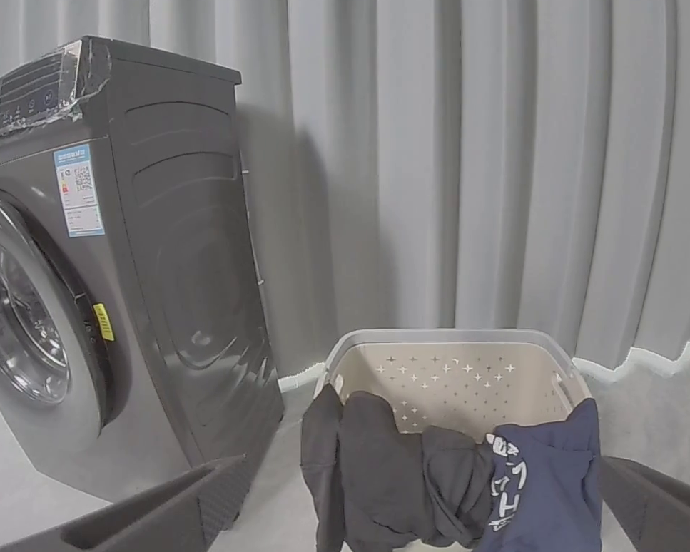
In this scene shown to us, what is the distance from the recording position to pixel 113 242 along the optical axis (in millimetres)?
436

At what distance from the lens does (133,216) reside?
466mm

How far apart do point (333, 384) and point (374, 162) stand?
580mm

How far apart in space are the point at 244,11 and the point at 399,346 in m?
0.83

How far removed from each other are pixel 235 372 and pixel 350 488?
15.57 inches

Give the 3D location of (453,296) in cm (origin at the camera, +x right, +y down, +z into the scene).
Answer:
(29.8, 5.7, 99.7)

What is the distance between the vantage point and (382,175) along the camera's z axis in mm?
933

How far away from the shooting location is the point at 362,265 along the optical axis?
0.98 m

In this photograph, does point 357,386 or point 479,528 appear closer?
point 479,528

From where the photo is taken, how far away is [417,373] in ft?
2.19

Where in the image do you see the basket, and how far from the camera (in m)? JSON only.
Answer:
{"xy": [455, 376], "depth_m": 0.655}

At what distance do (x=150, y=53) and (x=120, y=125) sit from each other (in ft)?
0.41

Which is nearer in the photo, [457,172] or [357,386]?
[357,386]

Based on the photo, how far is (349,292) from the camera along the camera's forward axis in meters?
0.98

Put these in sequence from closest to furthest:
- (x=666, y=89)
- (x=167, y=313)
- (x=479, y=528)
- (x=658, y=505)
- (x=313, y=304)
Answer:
(x=658, y=505) → (x=479, y=528) → (x=167, y=313) → (x=666, y=89) → (x=313, y=304)

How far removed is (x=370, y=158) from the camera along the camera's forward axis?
0.91m

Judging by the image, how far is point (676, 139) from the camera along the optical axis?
2.387ft

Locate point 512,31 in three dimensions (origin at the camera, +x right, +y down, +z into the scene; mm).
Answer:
(353, -553, 678)
